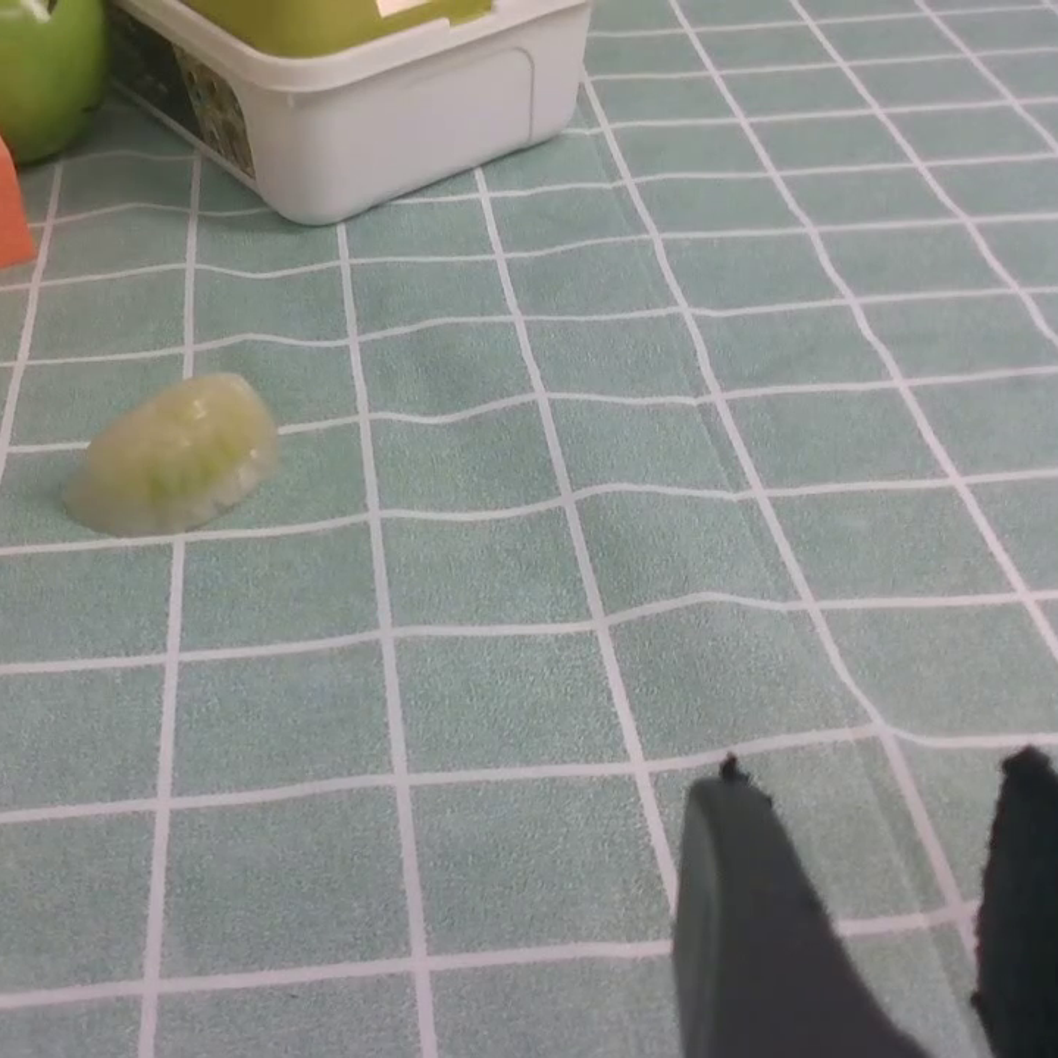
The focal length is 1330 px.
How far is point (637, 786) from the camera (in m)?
0.262
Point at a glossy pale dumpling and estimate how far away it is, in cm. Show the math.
Location: (180, 460)
Edges: (78, 520), (266, 407)
Apparent size = sqrt((266 - 78)**2 + (520 - 407)**2) = 219 px
Real size ~ 5.4 cm
Distance = focal length * real size / apparent size = 1330 * 5.4 / 219 = 32.8 cm
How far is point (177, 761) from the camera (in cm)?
27.2
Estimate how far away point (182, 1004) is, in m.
0.233
